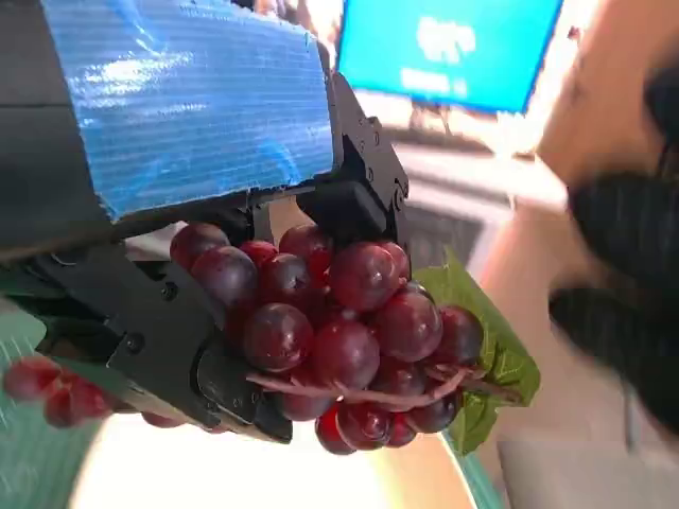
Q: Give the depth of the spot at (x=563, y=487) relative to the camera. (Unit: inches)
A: 24.6 in.
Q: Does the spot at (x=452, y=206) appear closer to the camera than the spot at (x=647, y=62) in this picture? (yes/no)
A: Yes.
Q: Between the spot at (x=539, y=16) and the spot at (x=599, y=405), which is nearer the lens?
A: The spot at (x=539, y=16).
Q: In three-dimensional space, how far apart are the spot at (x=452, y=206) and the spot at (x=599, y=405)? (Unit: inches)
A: 37.5 in.
